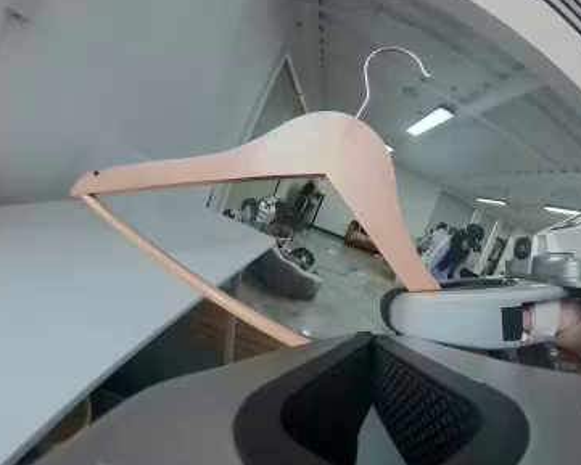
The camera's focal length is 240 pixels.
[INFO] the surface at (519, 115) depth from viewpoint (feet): 5
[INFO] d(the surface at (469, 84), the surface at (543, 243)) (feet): 9
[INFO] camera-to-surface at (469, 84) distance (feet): 6
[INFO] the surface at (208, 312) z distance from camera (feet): 6
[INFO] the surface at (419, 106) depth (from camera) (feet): 9
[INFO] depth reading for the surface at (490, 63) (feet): 4
